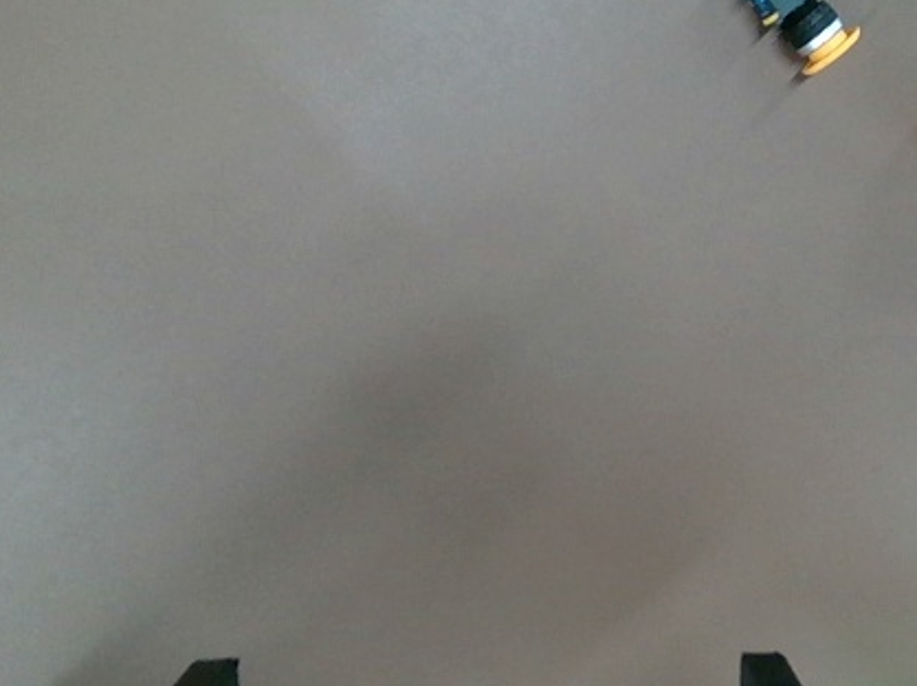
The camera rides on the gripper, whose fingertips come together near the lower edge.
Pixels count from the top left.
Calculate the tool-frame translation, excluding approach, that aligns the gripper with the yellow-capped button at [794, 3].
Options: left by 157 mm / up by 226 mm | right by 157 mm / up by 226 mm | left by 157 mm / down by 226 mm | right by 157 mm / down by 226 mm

right by 157 mm / up by 226 mm

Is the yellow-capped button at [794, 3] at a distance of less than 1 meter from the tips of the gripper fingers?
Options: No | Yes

Yes

